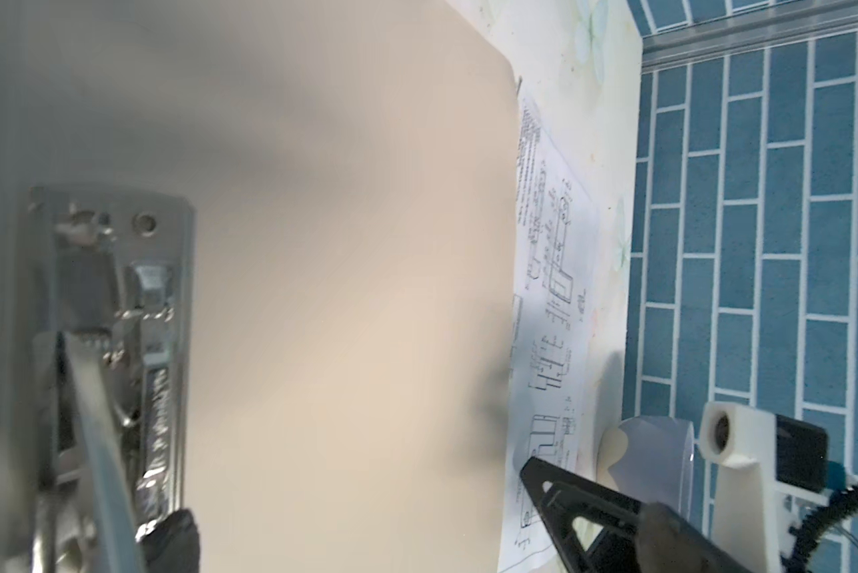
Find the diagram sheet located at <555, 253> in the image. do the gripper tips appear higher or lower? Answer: Lower
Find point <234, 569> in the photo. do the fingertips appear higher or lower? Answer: Higher
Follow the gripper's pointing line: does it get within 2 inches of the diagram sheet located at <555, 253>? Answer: No
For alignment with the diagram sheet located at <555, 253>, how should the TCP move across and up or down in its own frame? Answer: 11.1 centimeters to the right, 6.0 centimeters down
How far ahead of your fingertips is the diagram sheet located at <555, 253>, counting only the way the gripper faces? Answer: 24.8 centimeters
